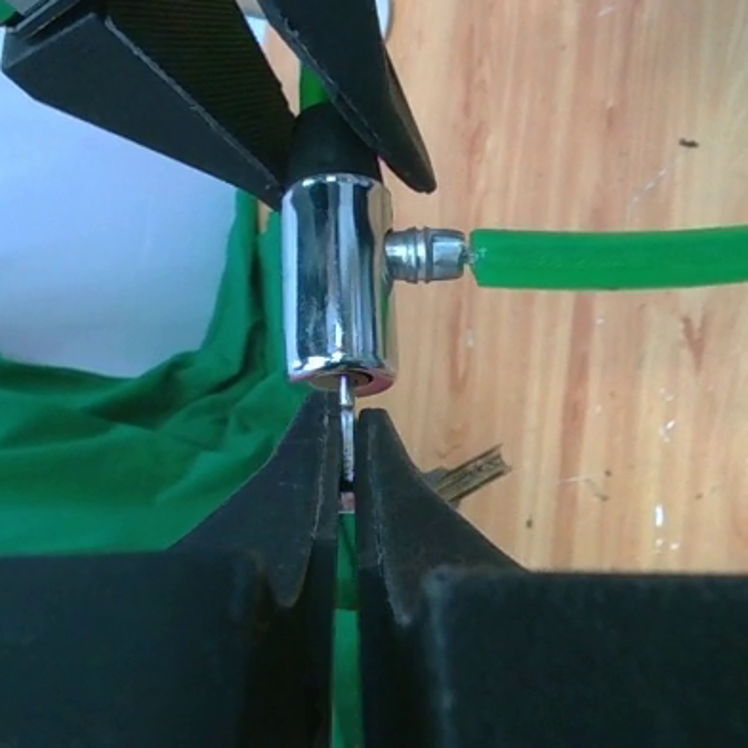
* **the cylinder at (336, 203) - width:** 2.0 cm
